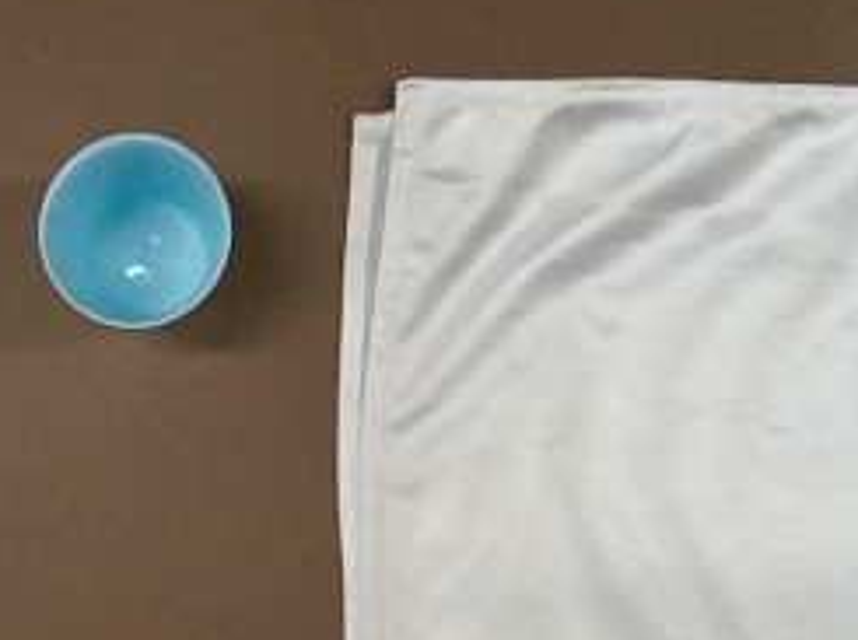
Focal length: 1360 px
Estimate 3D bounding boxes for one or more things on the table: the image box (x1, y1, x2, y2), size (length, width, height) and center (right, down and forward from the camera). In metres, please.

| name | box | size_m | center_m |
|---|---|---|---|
| blue cup | [39, 133, 231, 329] | [0.078, 0.072, 0.058] | [-0.125, -0.036, 0.592] |

